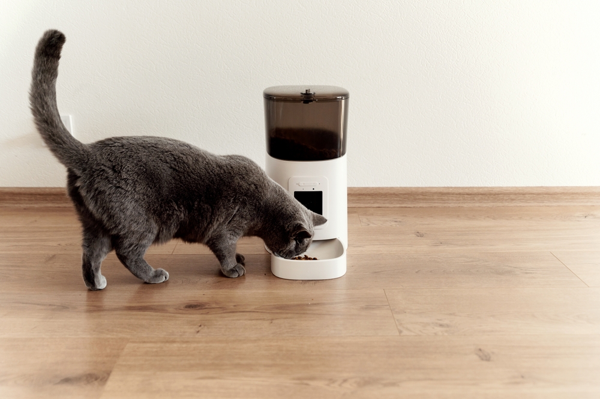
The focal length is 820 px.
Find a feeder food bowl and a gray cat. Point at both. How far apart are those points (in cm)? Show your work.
Feeder food bowl: pixel (313, 267), depth ≈ 160.5 cm
Gray cat: pixel (161, 191), depth ≈ 152.1 cm
Difference in the image plane ≈ 31.8 cm
Depth difference = 160.5 − 152.1 = 8.4 cm
Distance = √(difference in the image plane² + depth difference²) = √(31.8² + 8.4²) = 32.9 cm
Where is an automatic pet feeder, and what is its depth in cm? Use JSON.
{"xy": [311, 170], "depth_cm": 165.4}
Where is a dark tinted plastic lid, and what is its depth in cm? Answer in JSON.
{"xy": [305, 93], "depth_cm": 163.6}
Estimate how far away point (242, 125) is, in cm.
194.1
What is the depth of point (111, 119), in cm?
193.5
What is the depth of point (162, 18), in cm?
186.1
